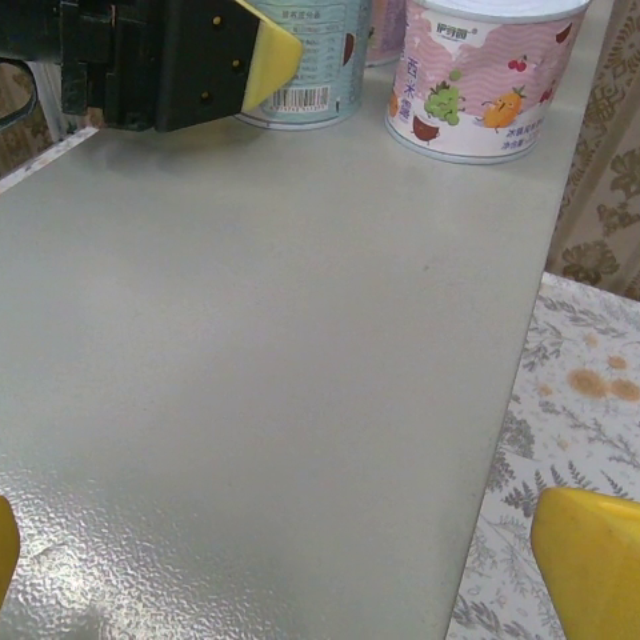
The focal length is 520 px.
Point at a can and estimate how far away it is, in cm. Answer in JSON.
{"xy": [476, 74], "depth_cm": 20.8}
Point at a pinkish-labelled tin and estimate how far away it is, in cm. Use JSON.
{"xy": [391, 43], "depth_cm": 30.4}
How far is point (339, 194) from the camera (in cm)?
21.8
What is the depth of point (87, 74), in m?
0.201
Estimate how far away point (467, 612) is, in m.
0.421
